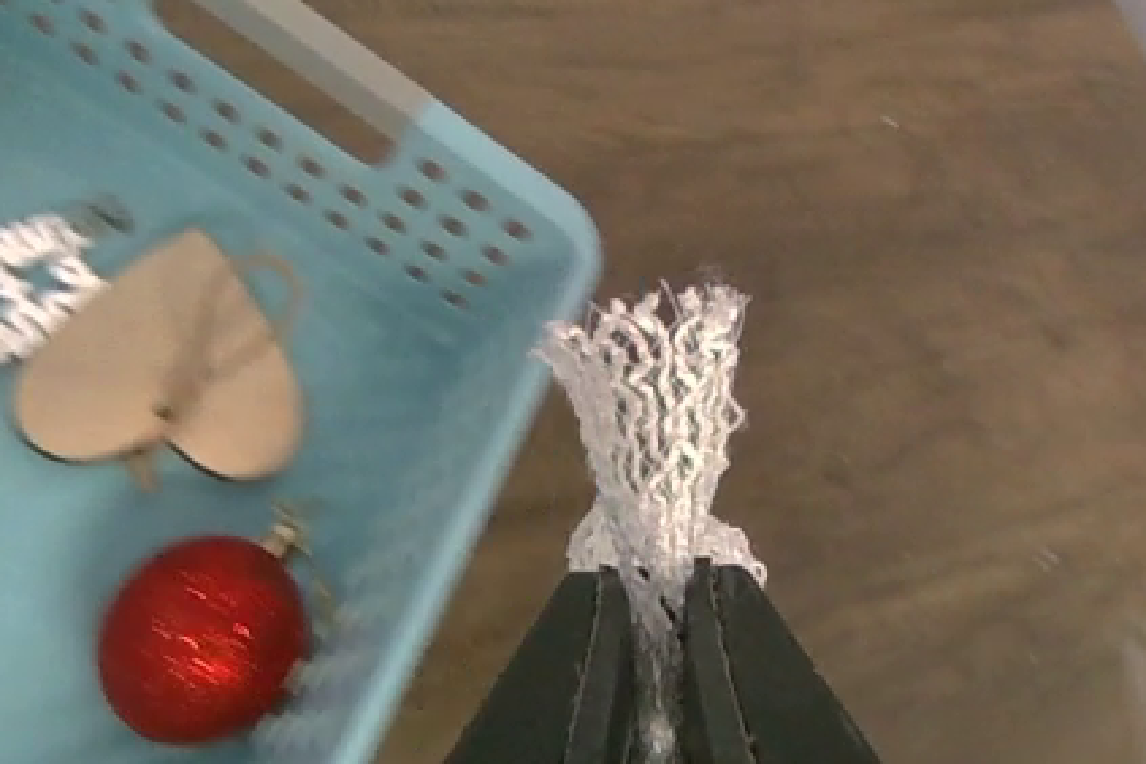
> For someone behind the camera facing the same way, is the red ball on their left-hand side?
yes
> With y measured upward from the image's bottom edge, is the y of the wooden heart greater than the y of the red ball?
yes
> Reading the photo row by row from the bottom, which of the wooden heart or the red ball would you reach first?
the red ball
> Which side border of the image, left or right, has less space between it and the wooden heart?
left
